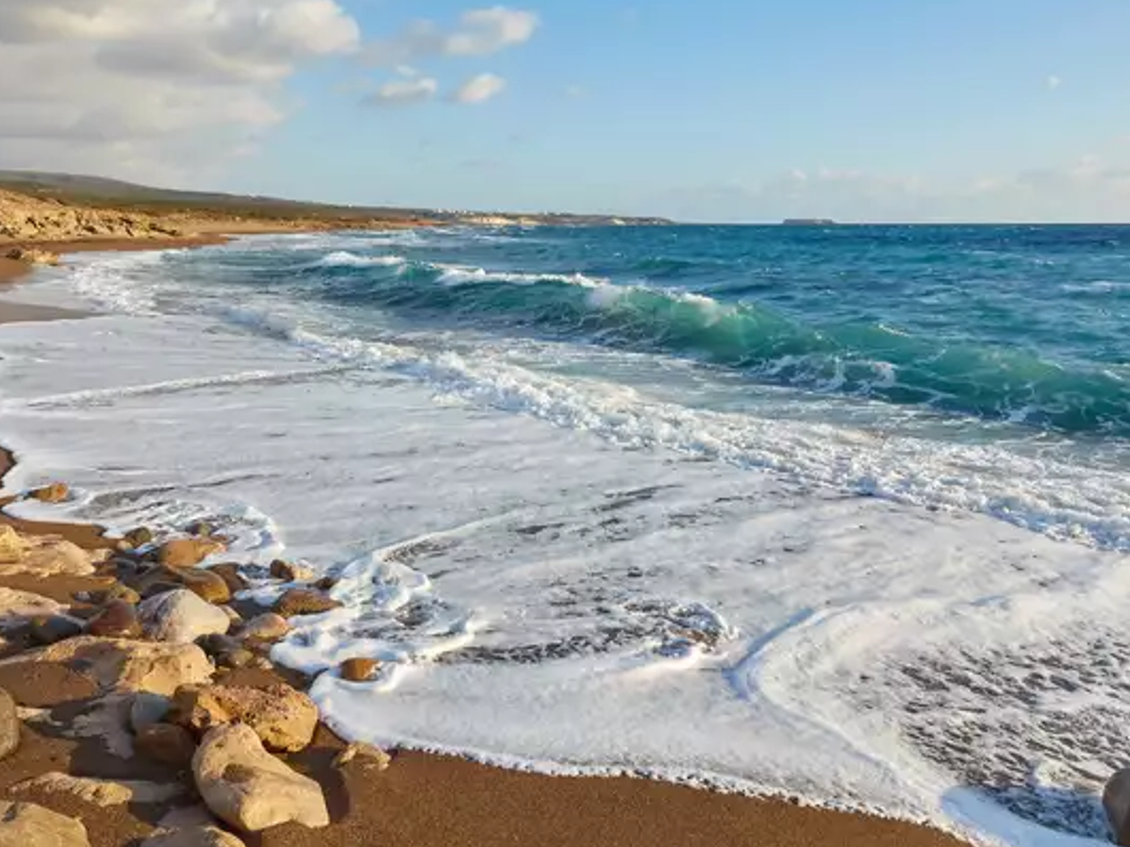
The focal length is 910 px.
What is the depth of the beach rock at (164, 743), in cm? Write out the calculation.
Edge pixels: (135, 735), (193, 753)
True span ~ 21.0 cm
Apparent span = sqrt((193 - 135)**2 + (753 - 735)**2) = 61 px
Distance from the camera = focal length * true span / apparent span = 910 * 21.0 / 61 = 313.3 cm
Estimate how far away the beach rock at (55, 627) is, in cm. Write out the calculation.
Edge pixels: (28, 634), (83, 624)
True span ~ 24.6 cm
Apparent span = sqrt((83 - 28)**2 + (634 - 624)**2) = 56 px
Distance from the camera = focal length * true span / apparent span = 910 * 24.6 / 56 = 399.8 cm
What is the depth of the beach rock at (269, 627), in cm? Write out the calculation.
Edge pixels: (242, 626), (292, 628)
True span ~ 23.6 cm
Apparent span = sqrt((292 - 242)**2 + (628 - 626)**2) = 50 px
Distance from the camera = focal length * true span / apparent span = 910 * 23.6 / 50 = 429.5 cm
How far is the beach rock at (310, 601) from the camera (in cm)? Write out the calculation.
Edge pixels: (275, 602), (338, 602)
True span ~ 32.4 cm
Apparent span = 338 - 275 = 63 px
Distance from the camera = focal length * true span / apparent span = 910 * 32.4 / 63 = 468.0 cm
